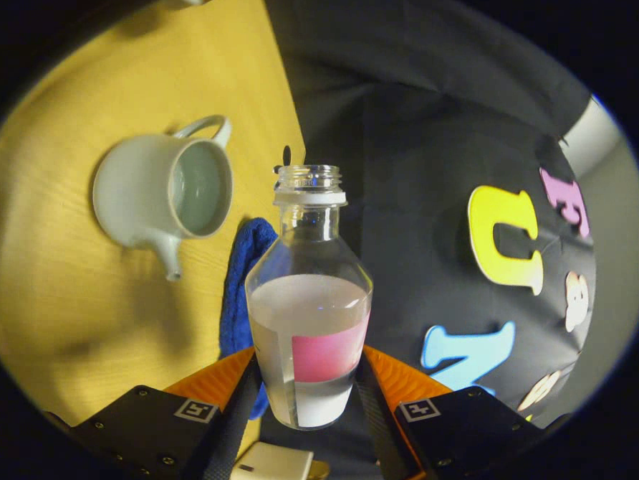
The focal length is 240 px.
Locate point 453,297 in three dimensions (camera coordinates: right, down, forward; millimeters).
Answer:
(293, 135, 417)

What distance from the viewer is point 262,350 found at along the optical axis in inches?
3.55

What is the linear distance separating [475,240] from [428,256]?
0.13 metres

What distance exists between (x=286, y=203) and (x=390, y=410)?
0.10 m

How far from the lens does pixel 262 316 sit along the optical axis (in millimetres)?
83

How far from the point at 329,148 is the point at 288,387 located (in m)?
0.57

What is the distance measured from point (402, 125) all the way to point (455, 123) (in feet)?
0.61

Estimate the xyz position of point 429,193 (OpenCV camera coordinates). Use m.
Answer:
(0.267, -0.130, 0.496)

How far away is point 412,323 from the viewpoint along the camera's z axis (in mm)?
410

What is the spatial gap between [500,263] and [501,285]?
0.06 m

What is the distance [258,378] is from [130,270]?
0.430 feet

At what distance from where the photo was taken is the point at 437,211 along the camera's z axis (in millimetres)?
481

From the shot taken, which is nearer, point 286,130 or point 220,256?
point 220,256

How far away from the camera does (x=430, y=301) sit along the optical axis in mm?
421

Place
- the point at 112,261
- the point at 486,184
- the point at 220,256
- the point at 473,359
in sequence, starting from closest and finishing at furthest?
1. the point at 112,261
2. the point at 220,256
3. the point at 473,359
4. the point at 486,184

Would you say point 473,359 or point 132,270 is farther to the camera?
point 473,359

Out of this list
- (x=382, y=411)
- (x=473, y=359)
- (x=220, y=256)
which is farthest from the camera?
(x=473, y=359)

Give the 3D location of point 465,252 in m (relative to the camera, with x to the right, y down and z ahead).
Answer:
(0.337, 0.027, 0.444)

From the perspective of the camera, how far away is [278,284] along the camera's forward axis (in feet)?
0.28

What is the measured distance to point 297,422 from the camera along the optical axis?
10.0 cm

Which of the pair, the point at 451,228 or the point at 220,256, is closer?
the point at 220,256

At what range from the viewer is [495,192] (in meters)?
0.47

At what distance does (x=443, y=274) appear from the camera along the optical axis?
436mm
